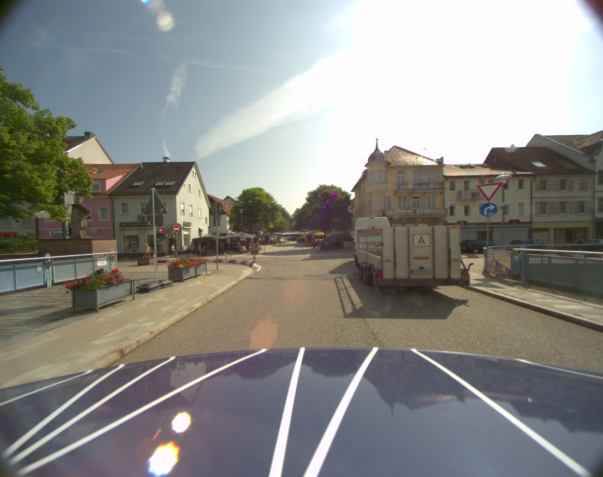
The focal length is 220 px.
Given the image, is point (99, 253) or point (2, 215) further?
point (2, 215)

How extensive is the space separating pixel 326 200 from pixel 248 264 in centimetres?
2046

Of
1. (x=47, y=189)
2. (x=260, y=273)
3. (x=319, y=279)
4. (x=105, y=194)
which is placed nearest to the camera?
(x=319, y=279)

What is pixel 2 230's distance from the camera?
2629 centimetres

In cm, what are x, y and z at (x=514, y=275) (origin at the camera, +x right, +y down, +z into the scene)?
(640, 111, 642)

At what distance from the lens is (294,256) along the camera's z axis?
952 inches

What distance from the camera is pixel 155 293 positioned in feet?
20.6

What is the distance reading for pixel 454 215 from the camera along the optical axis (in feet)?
89.2

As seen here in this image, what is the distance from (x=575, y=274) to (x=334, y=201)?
89.2 ft

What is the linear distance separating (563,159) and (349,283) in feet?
138

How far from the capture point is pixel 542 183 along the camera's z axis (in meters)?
27.4

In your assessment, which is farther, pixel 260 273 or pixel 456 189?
pixel 456 189

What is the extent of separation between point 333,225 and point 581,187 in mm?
31049

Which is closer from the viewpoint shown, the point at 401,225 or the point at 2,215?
the point at 2,215

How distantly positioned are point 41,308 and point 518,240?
3999 cm

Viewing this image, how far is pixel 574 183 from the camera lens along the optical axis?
26962mm

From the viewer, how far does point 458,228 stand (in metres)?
26.7

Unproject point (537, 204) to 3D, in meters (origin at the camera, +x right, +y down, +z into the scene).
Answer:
(29.65, -4.19, 26.92)

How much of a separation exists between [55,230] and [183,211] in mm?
14663

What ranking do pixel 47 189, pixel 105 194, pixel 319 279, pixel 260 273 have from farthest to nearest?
1. pixel 105 194
2. pixel 47 189
3. pixel 260 273
4. pixel 319 279

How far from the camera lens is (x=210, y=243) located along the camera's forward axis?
33651 mm

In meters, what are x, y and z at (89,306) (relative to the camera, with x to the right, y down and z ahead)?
(-4.27, 1.37, 4.38)

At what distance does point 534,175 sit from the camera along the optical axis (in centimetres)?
2636
